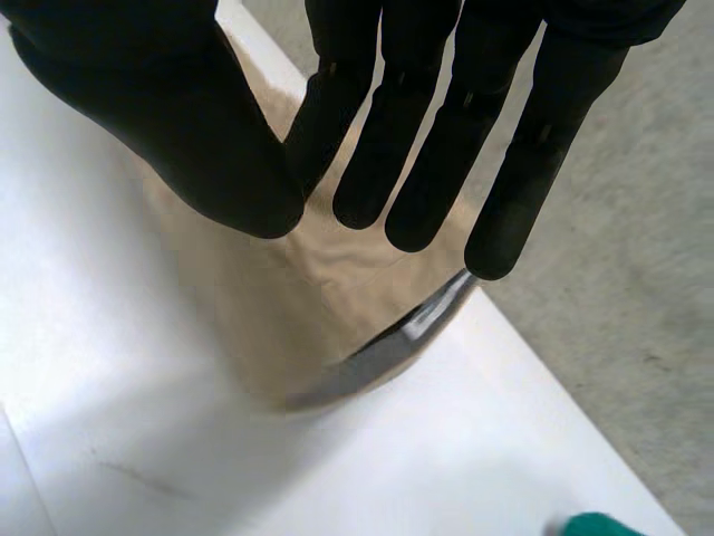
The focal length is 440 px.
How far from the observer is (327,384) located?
0.995 feet

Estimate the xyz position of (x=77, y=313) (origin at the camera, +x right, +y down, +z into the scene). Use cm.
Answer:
(-14.3, 2.5, 22.7)

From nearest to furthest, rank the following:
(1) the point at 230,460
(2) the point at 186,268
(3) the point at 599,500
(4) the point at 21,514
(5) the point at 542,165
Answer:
(5) the point at 542,165 → (4) the point at 21,514 → (1) the point at 230,460 → (2) the point at 186,268 → (3) the point at 599,500

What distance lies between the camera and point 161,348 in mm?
243

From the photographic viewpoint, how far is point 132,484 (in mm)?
190

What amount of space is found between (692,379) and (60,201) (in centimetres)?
63.2

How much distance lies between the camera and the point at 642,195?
19.73 inches

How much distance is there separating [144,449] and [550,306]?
1.685 feet

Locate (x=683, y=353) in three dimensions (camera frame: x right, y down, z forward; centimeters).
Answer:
(37.7, 10.2, 49.7)

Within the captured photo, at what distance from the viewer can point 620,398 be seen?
538 mm

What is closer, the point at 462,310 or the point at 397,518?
the point at 397,518

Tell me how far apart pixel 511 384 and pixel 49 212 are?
44.7cm

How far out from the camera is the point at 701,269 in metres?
0.479

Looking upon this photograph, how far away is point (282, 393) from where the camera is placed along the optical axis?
0.275m

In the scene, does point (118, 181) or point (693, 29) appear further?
point (693, 29)

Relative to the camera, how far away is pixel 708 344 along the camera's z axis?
483mm

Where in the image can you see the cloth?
(279, 302)
